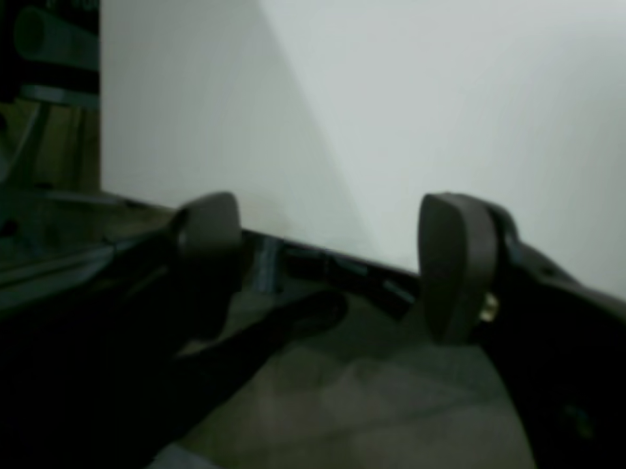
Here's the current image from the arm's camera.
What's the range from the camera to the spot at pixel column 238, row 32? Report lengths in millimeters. 178 mm
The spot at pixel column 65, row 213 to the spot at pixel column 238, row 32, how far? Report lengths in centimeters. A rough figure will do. 142 cm
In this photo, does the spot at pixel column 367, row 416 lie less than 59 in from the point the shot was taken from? yes
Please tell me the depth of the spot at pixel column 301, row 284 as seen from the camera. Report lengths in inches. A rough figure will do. 40 in
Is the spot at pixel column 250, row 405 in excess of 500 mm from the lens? yes
